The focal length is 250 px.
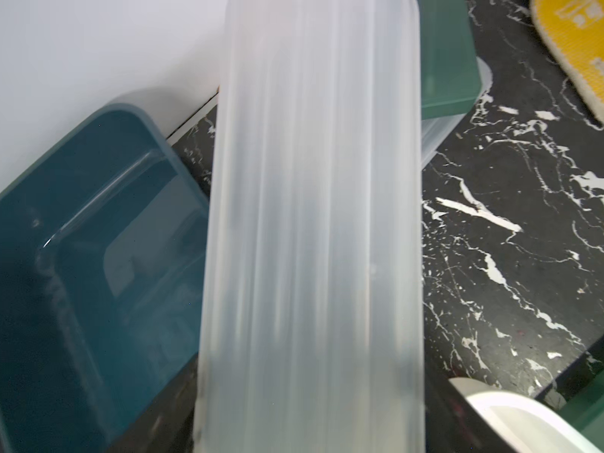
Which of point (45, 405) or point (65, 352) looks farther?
point (65, 352)

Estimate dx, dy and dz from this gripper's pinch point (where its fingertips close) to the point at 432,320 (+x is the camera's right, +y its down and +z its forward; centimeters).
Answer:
(12.2, 3.6, 14.5)

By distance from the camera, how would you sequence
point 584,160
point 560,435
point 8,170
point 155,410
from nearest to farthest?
point 155,410 → point 560,435 → point 584,160 → point 8,170

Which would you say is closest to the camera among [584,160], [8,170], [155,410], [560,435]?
[155,410]

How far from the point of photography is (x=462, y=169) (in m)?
0.258

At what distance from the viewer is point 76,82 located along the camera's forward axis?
0.817 ft

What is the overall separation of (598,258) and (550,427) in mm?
160

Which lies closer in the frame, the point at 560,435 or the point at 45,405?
the point at 560,435

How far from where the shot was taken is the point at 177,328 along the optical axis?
284mm

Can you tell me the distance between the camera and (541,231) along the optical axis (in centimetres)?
23.7

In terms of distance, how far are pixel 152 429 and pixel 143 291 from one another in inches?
10.97

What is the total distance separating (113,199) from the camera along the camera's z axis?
32.2cm

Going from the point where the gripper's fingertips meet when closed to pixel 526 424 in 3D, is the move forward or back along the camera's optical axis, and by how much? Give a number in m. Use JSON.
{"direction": "forward", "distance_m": 0.071}

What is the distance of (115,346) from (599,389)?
0.463 m

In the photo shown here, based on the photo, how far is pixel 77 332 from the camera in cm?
29.8

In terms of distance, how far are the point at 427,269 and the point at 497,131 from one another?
0.156 m

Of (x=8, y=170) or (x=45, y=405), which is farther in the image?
(x=8, y=170)

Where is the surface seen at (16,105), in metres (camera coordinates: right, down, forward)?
(-0.261, -0.104, 0.235)

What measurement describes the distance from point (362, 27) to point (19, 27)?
283 mm

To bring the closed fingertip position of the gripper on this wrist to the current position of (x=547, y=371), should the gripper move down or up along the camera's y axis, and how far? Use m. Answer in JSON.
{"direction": "down", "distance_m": 0.071}

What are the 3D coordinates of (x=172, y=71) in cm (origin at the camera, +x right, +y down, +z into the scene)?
(-15.1, -17.0, 29.6)

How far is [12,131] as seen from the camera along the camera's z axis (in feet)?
0.814

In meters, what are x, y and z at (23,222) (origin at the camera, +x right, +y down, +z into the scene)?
(-0.299, -0.004, 0.279)

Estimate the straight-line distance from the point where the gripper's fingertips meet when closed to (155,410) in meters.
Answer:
0.050

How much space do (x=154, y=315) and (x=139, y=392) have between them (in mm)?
74

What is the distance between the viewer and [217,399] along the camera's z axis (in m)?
0.075

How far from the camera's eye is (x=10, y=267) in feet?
0.947
